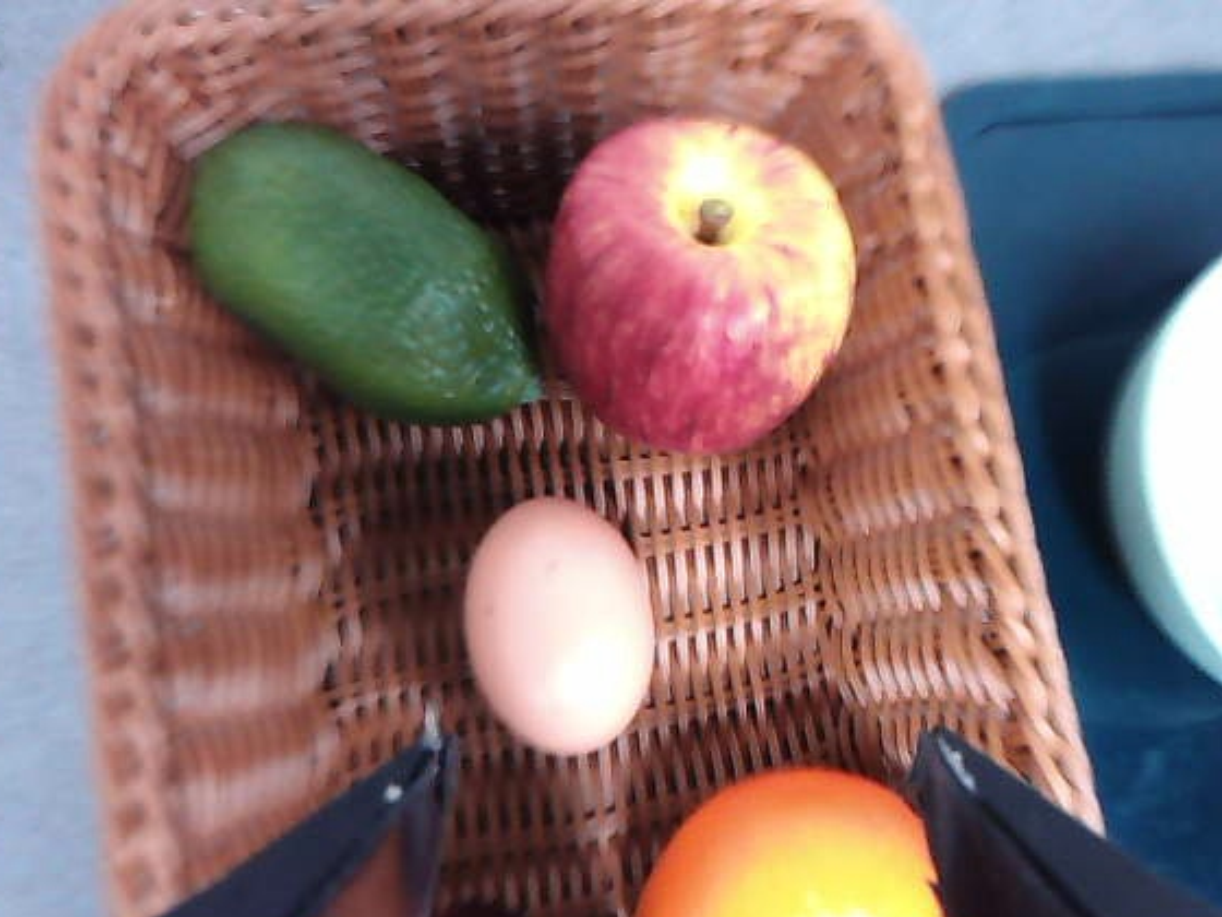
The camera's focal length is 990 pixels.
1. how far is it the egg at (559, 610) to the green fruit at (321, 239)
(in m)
0.092
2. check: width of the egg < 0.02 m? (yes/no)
no
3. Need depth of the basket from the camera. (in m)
0.236
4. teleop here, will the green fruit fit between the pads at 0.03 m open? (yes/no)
no
